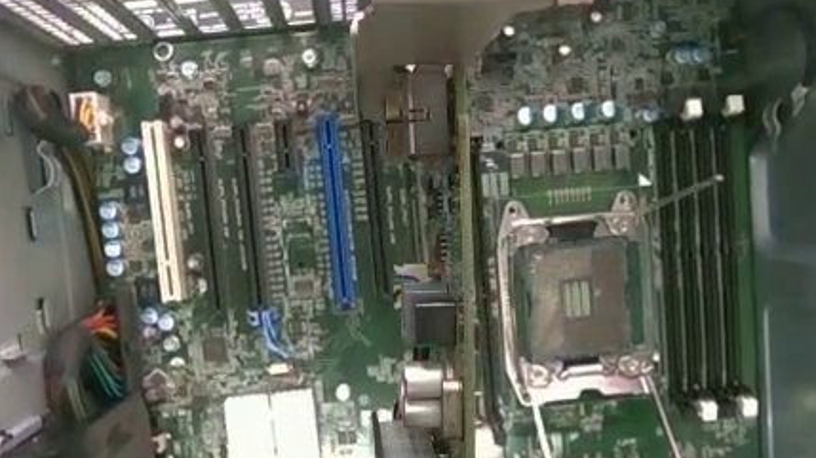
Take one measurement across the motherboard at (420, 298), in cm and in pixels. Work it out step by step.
Real size ≈ 30.7 cm
Edges: (141, 347), (749, 242)
Size in the image = √((749 - 141)² + (347 - 242)²) = 617 px
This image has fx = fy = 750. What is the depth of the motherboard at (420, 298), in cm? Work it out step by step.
Depth = focal length × real size / size in the image = 750 × 30.7 / 617 = 37.3 cm
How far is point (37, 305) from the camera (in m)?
0.31
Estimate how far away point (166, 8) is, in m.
0.31
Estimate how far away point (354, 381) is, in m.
0.38
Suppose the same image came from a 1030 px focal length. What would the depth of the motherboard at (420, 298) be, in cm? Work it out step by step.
Depth = focal length × real size / size in the image = 1030 × 30.7 / 617 = 51.2 cm
